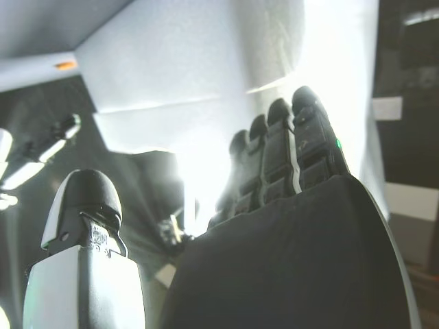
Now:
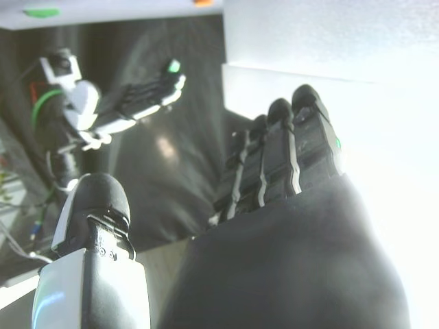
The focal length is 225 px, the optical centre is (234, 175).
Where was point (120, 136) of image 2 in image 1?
[17, 208]
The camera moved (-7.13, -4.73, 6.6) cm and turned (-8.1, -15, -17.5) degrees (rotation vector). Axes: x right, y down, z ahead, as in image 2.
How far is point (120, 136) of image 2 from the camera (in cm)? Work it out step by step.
In image 1: (17, 208)
Lens distortion: too large to triangulate
Estimated depth ≈ 70.9 cm
